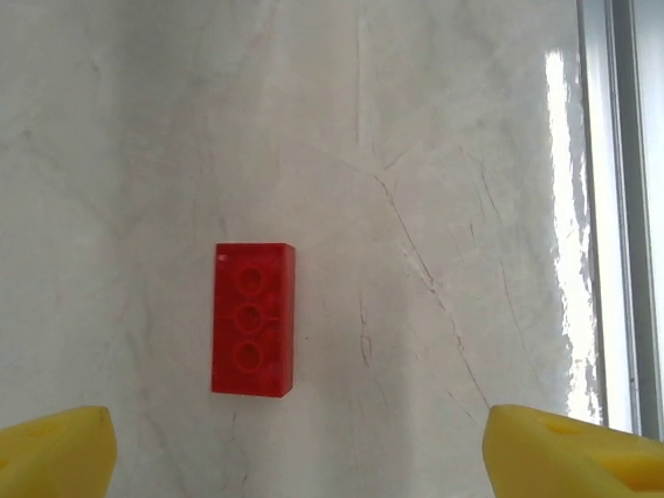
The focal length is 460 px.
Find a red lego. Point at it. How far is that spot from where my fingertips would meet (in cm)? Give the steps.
Where the fingertips would meet: pixel (298, 431), depth ≈ 9.3 cm
Red lego: pixel (253, 296), depth ≈ 19.6 cm
Forward = object depth − fingertip depth = 19.6 − 9.3 = 10.3 cm
Right of the fingertips ≈ -1.9 cm
Down from the fingertips ≈ -1.9 cm
Total distance = √(forward² + right² + down²) = √(10.3² + (-1.9)² + (-1.9)²) = 10.6 cm
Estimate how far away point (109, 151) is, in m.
0.24
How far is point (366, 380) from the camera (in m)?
0.20
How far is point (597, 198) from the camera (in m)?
0.18
